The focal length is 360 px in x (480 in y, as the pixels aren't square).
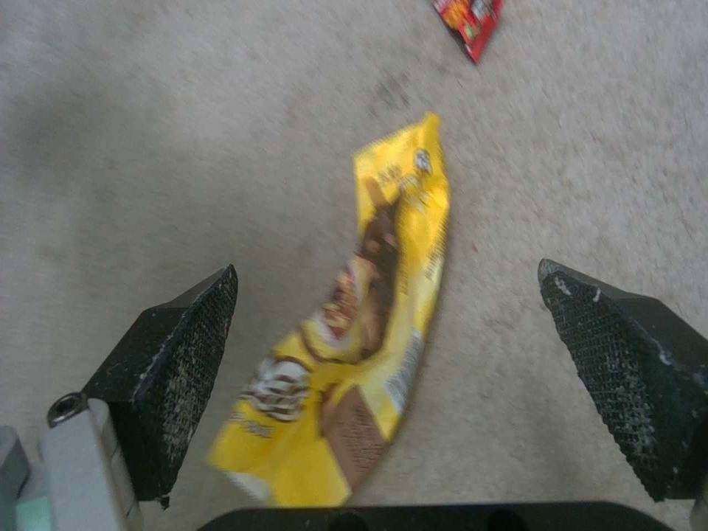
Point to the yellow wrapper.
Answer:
(362, 338)

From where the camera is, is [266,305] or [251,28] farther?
[251,28]

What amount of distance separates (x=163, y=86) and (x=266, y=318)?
0.168 metres

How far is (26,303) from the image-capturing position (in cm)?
23.0

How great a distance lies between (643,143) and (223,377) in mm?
272

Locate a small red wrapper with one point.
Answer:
(470,20)

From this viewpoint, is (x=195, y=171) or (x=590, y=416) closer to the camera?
(x=590, y=416)

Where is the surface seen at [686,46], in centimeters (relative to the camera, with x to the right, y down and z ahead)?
(21.1, -10.5, 22.8)

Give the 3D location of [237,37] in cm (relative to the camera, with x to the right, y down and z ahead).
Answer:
(-9.3, -13.6, 28.4)

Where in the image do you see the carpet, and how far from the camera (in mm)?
[147, 133], 261 mm

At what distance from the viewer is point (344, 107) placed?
0.826 ft

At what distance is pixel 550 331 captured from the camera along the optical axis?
0.195 meters

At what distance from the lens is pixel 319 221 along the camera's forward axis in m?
0.228

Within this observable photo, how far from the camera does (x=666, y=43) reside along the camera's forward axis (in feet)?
0.756

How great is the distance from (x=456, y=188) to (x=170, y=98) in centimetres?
21.4

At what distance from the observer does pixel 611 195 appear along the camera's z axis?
0.213 metres

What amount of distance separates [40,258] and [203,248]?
0.371 ft

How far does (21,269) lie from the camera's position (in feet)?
0.779

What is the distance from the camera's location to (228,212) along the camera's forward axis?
23.6cm

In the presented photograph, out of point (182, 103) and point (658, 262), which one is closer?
point (658, 262)
